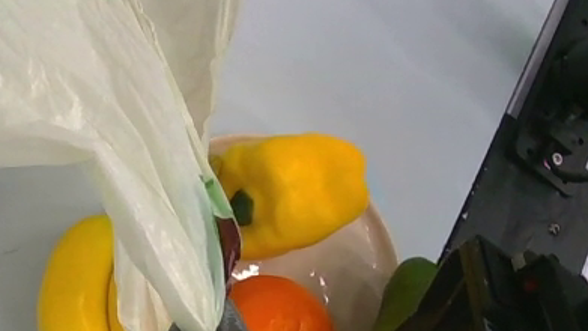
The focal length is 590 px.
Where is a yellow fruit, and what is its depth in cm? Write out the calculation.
Location: (71, 303)
Endpoints: (38, 317), (106, 311)
Size in the image = √((106 - 38)² + (317 - 311)²) = 68 px
True size ≈ 3.4 cm
Distance = focal length · true size / size in the image = 590 · 3.4 / 68 = 29.5 cm
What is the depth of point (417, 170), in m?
0.436
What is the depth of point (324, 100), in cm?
41.7
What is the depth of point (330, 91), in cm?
42.0
